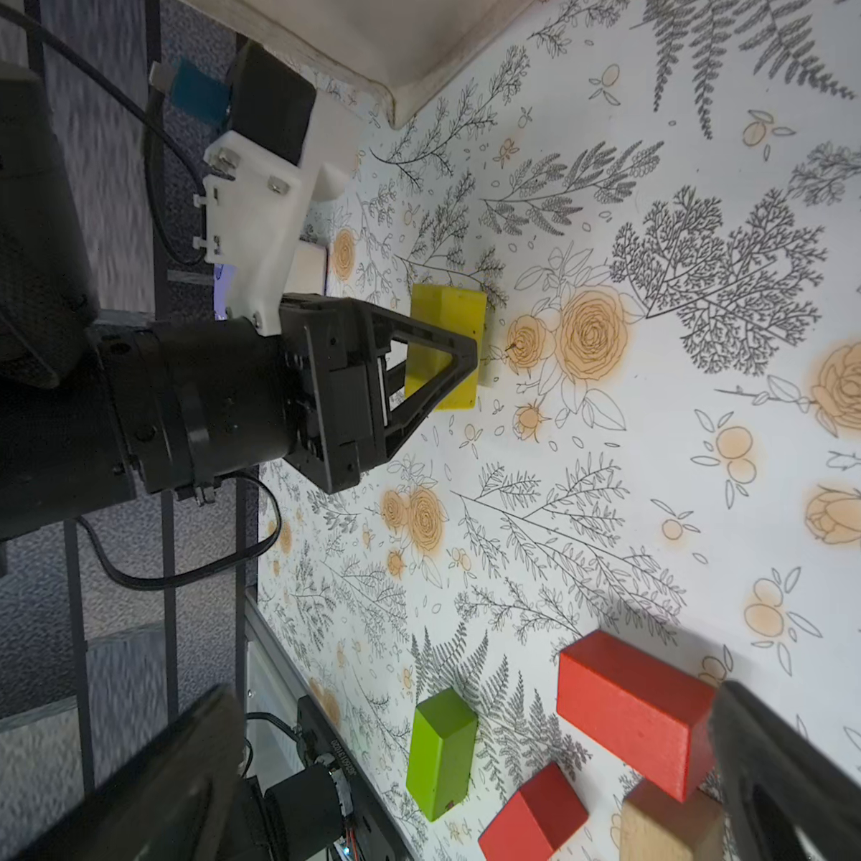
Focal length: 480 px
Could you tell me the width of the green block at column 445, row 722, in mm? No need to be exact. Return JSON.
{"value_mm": 40}
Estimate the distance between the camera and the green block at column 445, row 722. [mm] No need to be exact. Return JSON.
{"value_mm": 300}
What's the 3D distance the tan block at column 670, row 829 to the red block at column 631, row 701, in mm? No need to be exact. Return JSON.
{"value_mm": 44}
